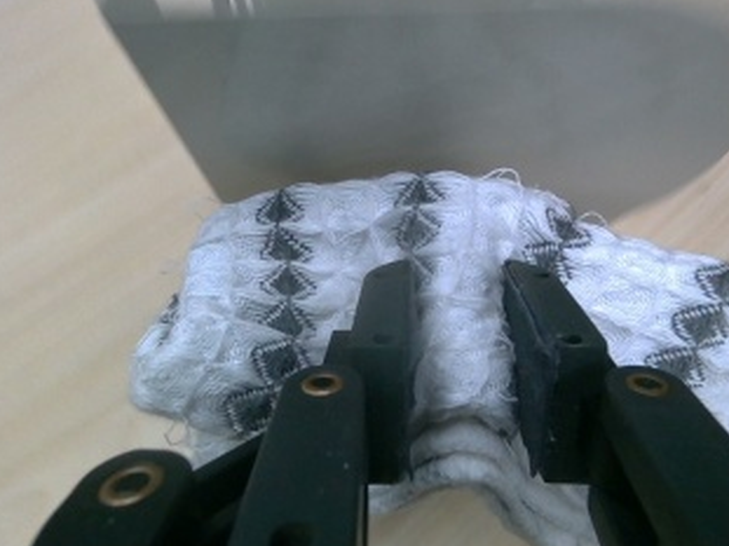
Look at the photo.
The estimated distance from pixel (165, 479) to the white cloth at (462, 308) is 62 mm.
The range from the camera to pixel (73, 251) is 266 mm.
Taking depth into account, pixel (296, 352) and pixel (636, 444) are 67 mm apart.
Looking at the white cloth at (462, 308) and pixel (165, 479), the one further back is the white cloth at (462, 308).
The depth of pixel (315, 240) is 122 mm.
Checking pixel (610, 521) against pixel (296, 352), the one with less depth is pixel (610, 521).
Looking at pixel (430, 336) and pixel (636, 444), the camera sits closer to pixel (636, 444).
